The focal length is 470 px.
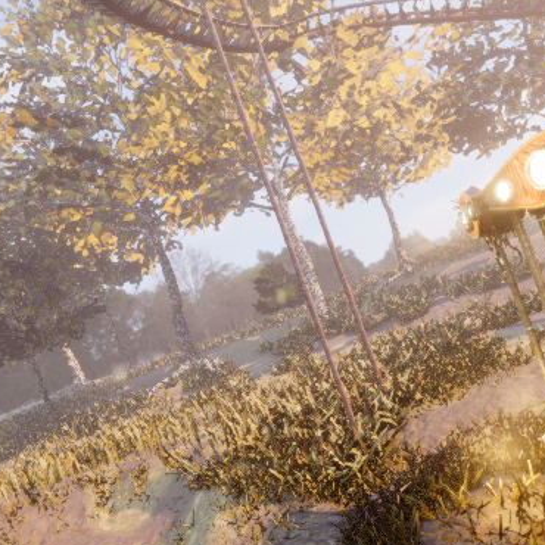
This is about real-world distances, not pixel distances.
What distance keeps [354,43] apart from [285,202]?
13.5m

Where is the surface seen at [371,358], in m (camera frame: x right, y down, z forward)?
(2.81, 2.59, 13.96)

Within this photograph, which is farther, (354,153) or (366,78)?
(354,153)

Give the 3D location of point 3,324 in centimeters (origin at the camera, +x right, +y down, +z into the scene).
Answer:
(-2076, 406, 3377)

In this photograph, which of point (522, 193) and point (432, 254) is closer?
point (522, 193)

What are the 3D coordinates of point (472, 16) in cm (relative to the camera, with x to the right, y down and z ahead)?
(1140, -1468, 3167)

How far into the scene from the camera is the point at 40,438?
35.4 metres

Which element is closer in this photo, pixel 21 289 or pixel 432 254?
pixel 21 289

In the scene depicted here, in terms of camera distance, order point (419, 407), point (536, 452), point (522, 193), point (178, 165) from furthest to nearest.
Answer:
point (178, 165)
point (419, 407)
point (536, 452)
point (522, 193)

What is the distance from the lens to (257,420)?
1397cm

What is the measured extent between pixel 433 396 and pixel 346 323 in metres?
21.2

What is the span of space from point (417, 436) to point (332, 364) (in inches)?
105

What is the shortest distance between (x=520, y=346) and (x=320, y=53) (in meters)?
39.5

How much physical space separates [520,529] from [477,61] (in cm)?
3650

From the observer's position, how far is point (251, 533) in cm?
980

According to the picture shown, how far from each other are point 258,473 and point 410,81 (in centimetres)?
3889

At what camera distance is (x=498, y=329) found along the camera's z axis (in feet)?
65.8

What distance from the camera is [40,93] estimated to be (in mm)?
43568

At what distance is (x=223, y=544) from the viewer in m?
9.77

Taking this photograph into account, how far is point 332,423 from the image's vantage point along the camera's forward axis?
13.0 m

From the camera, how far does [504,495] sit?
692cm

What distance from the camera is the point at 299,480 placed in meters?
11.0

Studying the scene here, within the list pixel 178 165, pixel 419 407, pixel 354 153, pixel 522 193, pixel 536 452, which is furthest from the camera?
pixel 354 153
